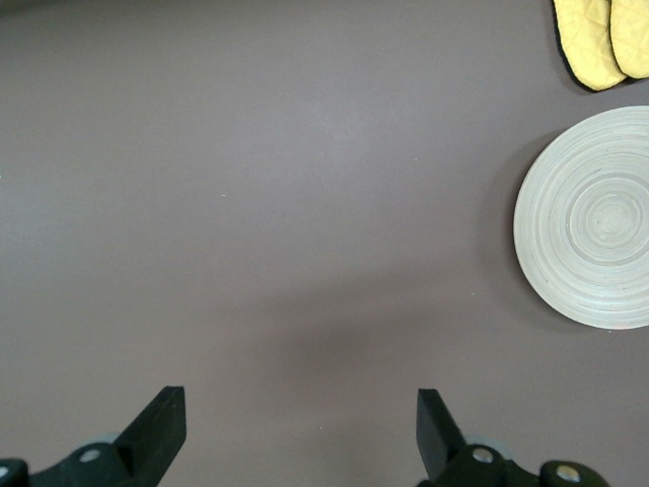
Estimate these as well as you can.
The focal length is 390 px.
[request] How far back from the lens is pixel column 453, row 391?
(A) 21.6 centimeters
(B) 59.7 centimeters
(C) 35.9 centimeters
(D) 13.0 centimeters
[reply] B
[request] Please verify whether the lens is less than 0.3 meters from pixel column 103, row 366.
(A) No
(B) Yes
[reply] A
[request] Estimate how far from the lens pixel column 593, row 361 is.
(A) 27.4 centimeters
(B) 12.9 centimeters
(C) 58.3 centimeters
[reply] C
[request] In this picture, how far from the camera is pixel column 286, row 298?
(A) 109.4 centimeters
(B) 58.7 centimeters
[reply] B
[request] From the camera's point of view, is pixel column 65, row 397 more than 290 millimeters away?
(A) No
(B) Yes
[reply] B
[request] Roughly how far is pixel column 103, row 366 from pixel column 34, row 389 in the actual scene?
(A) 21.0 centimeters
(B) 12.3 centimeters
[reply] B
